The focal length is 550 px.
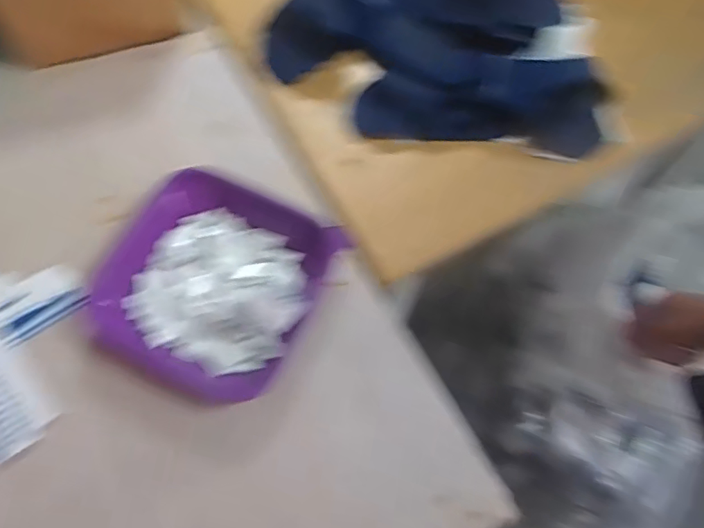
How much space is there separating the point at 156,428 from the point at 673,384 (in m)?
0.491

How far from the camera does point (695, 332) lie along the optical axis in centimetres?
55.1

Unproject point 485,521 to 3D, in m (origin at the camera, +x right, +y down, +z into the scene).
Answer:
(0.106, 0.207, 0.453)

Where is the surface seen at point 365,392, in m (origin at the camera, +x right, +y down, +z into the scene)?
(0.011, 0.113, 0.485)

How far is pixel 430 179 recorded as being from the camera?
0.575 m

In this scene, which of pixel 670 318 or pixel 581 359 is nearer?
pixel 670 318

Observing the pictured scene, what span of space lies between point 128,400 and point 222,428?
3.28 inches

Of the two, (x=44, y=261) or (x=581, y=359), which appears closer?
(x=44, y=261)

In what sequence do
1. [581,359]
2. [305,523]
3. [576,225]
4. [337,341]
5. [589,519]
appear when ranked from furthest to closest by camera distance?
[576,225]
[589,519]
[581,359]
[337,341]
[305,523]

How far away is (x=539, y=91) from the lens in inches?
23.36

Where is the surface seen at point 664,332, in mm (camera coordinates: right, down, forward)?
(317, 69, 588)

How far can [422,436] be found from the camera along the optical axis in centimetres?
47.6

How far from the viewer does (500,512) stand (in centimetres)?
45.3

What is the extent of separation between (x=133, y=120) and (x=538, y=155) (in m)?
0.429

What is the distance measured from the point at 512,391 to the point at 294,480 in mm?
415

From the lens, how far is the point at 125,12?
60.5 cm

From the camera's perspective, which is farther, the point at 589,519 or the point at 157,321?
the point at 589,519

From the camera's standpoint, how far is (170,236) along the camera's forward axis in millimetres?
511

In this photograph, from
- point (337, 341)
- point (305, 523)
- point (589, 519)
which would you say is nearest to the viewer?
point (305, 523)

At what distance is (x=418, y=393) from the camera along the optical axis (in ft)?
1.589

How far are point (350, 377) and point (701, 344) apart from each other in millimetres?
332

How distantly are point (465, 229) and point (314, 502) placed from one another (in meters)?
0.283

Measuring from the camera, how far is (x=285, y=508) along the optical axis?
1.461ft
